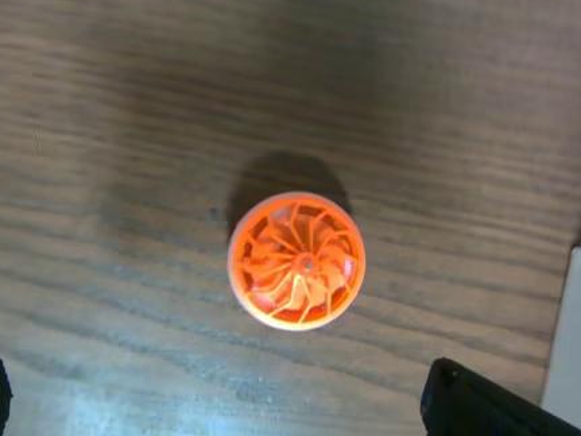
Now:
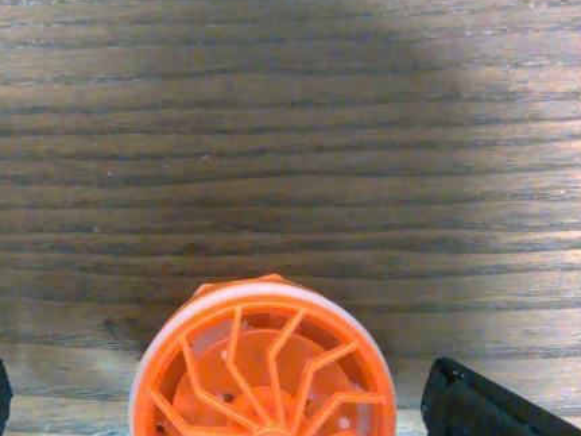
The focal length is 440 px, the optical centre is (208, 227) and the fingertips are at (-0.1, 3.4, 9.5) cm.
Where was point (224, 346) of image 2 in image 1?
[287, 219]
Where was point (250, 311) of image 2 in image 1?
[303, 203]
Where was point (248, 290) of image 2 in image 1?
[302, 194]
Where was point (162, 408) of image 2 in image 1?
[251, 243]
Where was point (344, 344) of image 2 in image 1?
[343, 230]
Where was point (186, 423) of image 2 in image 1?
[263, 249]
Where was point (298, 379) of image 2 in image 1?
[321, 239]
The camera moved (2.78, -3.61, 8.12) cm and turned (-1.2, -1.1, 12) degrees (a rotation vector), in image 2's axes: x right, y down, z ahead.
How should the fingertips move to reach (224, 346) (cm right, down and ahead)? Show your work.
Match in image 1: (287, 219)
Lens distortion: small
Corrected for the turn = (287, 219) rotated by (1.2, 1.1, -12) degrees = (291, 193)
Shift in y = 193 - 346 = -153 px
Pixels from centre = 193 - 227 = -34 px
Depth = (focal length × move down - pixels from centre × move ahead) / shift = (440 × (-3.61) - (-34) × 8.12) / (-153) = (-1588.4 - (-276.08)) / (-153) = -1312.32 / (-153) = 8.6 cm
Right of the camera = (x - centre x) × depth / focal length = (224 - 208) × 8.6 / 440 = 0.3 cm
Down from the camera = (y - centre y) × depth / focal length = (346 - 227) × 8.6 / 440 = 2.3 cm
Offset = (right, down, depth) - fingertips = (0.3, 2.3, 8.6) - (-0.1, 3.4, 9.5) = (0.4, -1.1, -0.9) cm
Would the fingertips close on that exact spot? maybe
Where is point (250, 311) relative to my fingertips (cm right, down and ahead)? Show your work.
Match in image 1: (303, 203)
Lens distortion: small
Corrected for the turn = (303, 203) rotated by (1.2, 1.1, -12) degrees = (304, 173)
Shift in y = 173 - 311 = -138 px
Pixels from centre = 173 - 227 = -54 px
Depth = (focal length × move down - pixels from centre × move ahead) / shift = (440 × (-3.61) - (-54) × 8.12) / (-138) = (-1588.4 - (-438.48)) / (-138) = -1149.92 / (-138) = 8.3 cm
Right of the camera = (x - centre x) × depth / focal length = (250 - 208) × 8.3 / 440 = 0.8 cm
Down from the camera = (y - centre y) × depth / focal length = (311 - 227) × 8.3 / 440 = 1.6 cm
Offset = (right, down, depth) - fingertips = (0.8, 1.6, 8.3) - (-0.1, 3.4, 9.5) = (0.9, -1.8, -1.2) cm
Would the fingertips close on that exact spot? no
